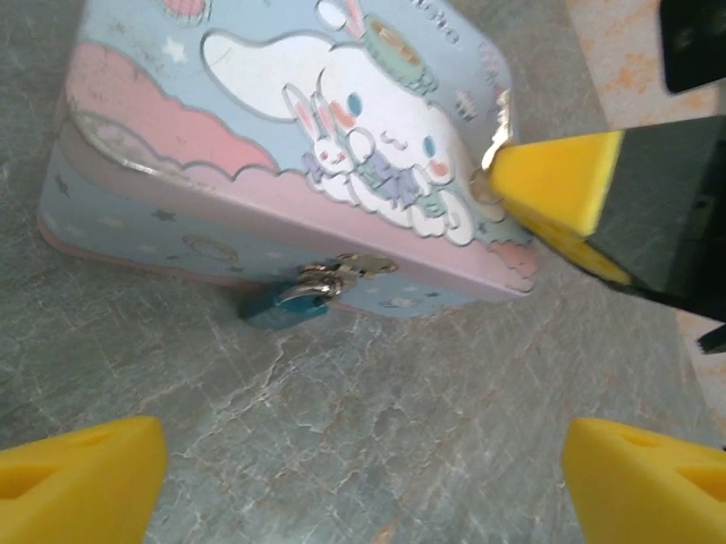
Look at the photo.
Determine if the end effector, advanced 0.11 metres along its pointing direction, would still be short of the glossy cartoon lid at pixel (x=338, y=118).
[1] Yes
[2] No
2
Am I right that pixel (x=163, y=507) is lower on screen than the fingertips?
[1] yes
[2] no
1
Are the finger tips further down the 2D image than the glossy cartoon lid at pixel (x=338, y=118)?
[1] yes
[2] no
1
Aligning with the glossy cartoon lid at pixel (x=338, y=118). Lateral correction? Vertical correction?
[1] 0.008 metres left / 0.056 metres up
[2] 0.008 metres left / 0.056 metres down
1
